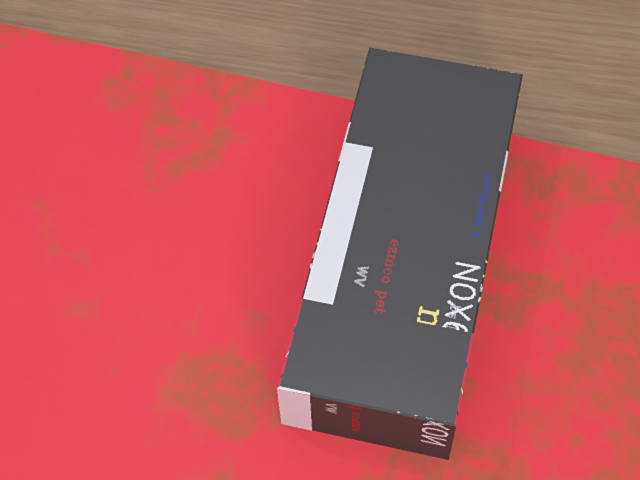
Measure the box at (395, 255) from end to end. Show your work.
Real span: about 16.7 cm
Edges: (360, 440), (433, 59)
Apparent span = sqrt((433 - 360)^2 + (440 - 59)^2) = 388 px
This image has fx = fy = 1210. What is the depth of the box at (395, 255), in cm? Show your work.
Depth = focal length * real span / apparent span = 1210 * 16.7 / 388 = 52.1 cm
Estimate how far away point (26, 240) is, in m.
0.528
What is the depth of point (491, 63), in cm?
57.5
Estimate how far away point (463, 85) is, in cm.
51.8
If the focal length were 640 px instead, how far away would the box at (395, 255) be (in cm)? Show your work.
Depth = focal length * real span / apparent span = 640 * 16.7 / 388 = 27.5 cm
